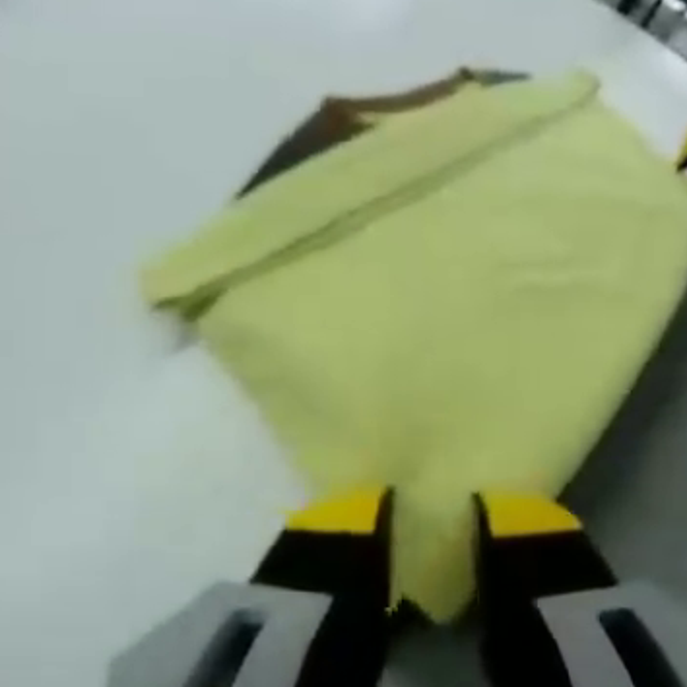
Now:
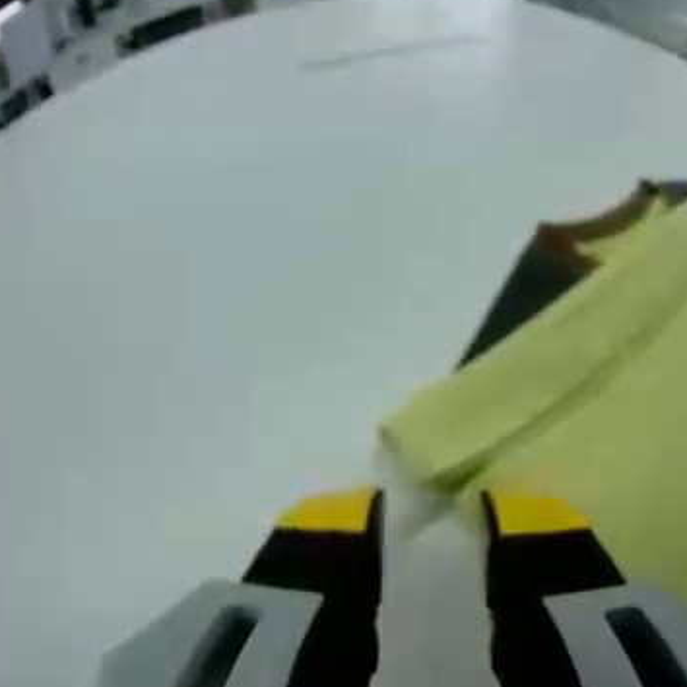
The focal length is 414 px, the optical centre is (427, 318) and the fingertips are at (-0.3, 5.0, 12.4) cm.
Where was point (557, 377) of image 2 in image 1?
[301, 220]
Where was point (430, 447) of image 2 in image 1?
[173, 277]
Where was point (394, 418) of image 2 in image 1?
[155, 261]
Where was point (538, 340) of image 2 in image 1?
[287, 188]
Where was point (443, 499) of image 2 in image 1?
[188, 329]
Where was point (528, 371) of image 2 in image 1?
[271, 214]
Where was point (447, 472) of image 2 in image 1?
[186, 299]
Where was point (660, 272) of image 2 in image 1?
[443, 139]
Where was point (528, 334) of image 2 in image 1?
[279, 183]
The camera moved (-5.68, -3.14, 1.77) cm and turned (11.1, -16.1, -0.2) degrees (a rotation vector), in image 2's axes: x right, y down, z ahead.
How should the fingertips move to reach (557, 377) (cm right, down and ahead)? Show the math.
Match in image 1: (301, 220)
Lens distortion: too large to triangulate
Depth: about 16.1 cm
Right of the camera: about 5.3 cm
Down from the camera: about 2.4 cm
From the fingertips = (right, down, depth) - fingertips = (5.3, 2.4, 16.1) - (-0.3, 5.0, 12.4) = (5.6, -2.6, 3.7) cm
Would the fingertips close on that exact spot? no
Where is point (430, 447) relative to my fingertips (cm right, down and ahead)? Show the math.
Match in image 1: (173, 277)
Lens distortion: too large to triangulate
Depth: about 14.0 cm
Right of the camera = (x - centre x) * depth / focal length = (430 - 427) * 14.0 / 414 = 0.1 cm
Down from the camera = (y - centre y) * depth / focal length = (447 - 318) * 14.0 / 414 = 4.4 cm
From the fingertips = (right, down, depth) - fingertips = (0.1, 4.4, 14.0) - (-0.3, 5.0, 12.4) = (0.4, -0.6, 1.6) cm
Would the fingertips close on that exact spot? no
